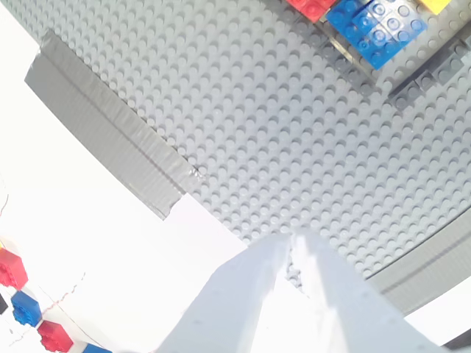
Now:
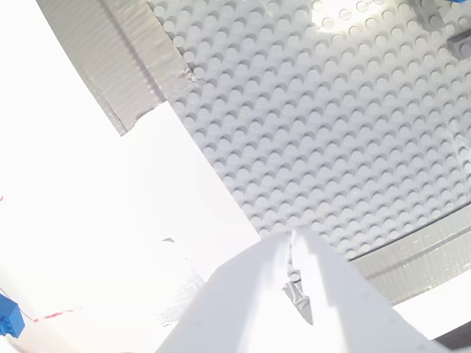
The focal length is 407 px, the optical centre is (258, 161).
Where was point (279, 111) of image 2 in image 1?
[268, 186]
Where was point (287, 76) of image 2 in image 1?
[265, 160]
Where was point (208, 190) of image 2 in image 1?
[235, 249]
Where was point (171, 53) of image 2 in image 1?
[178, 160]
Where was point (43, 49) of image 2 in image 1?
[87, 166]
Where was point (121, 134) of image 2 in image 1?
[162, 219]
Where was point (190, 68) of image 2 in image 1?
[195, 168]
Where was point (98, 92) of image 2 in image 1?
[138, 193]
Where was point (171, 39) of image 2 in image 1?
[176, 150]
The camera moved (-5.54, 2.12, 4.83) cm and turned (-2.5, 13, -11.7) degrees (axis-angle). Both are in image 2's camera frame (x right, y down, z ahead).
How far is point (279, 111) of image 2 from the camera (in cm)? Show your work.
Match in image 1: (268, 186)
Lens distortion: small
With the camera's turn undone = (268, 186) rotated by (2.5, -13, 11.7) degrees = (172, 161)
Shift in x = 172 − 279 = -107 px
Pixels from centre = 172 − 258 = -86 px
Depth = (focal length × move right − pixels from centre × move ahead) / shift = (407 × (-5.54) − (-86) × 4.83) / (-107) = (-2254.78 − (-415.38)) / (-107) = -1839.4 / (-107) = 17.2 cm
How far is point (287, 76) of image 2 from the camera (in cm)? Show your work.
Match in image 1: (265, 160)
Lens distortion: small
With the camera's turn undone = (265, 160) rotated by (2.5, -13, 11.7) degrees = (174, 134)
Shift in x = 174 − 287 = -113 px
Pixels from centre = 174 − 258 = -84 px
Depth = (focal length × move right − pixels from centre × move ahead) / shift = (407 × (-5.54) − (-84) × 4.83) / (-113) = (-2254.78 − (-405.72)) / (-113) = -1849.06 / (-113) = 16.4 cm
